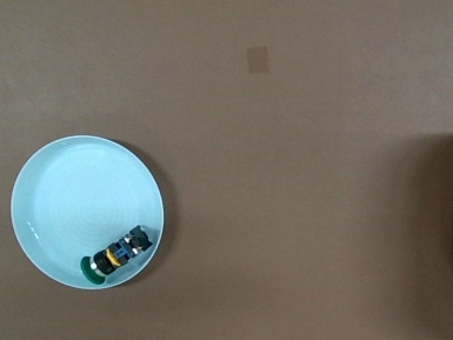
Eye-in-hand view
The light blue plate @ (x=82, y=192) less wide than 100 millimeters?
No
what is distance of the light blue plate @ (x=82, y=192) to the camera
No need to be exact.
Roughly 0.55 meters from the viewpoint.
